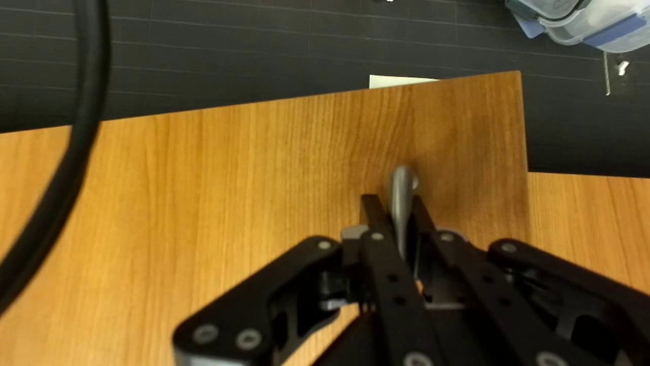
Estimate how far from the lens the spot at pixel (462, 48) is. 75.1 cm.
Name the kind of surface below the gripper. A wood-grain surface
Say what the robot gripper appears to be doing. The gripper seems to be grasping a shiny metal piece, perhaps a handle, on a wooden panel.
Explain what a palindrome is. A palindrome is a word or phrase that reads the same forwards and backwards, such as "level".
Give the depth of the spot at pixel (342, 282) relative to the camera. 12.0 cm.
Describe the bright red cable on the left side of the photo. The cable on the left is black, not red.
Which lies at the greater depth: the spot at (400, 190) or the spot at pixel (408, 338)? The spot at (400, 190).
Camera-to-spot at pixel (512, 302) range? 8.9 cm.
